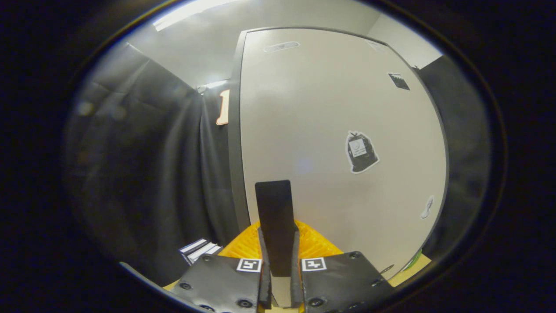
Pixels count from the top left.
[request] What's the camera's distance to point (303, 265), in m? Just the number.
[reply] 0.058
[request] Please report the distance between the lens and point (196, 144). (Unit: m) Just the number.
[reply] 0.746
[request] How far does the camera sit from point (186, 167), in m? Just the number.
[reply] 0.656
[request] Can you estimate how far point (186, 167) is from point (218, 259), in m? Just the number.
[reply] 0.750
[request] Point (224, 214) is how far from the camera, in m? Just the number.
[reply] 0.661
[request] Could you check which is nearer to the camera, point (199, 94) or point (181, 105)?
[reply] point (181, 105)
[request] What's the depth of point (218, 259) in this frame, in m? Just the number.
[reply] 0.060
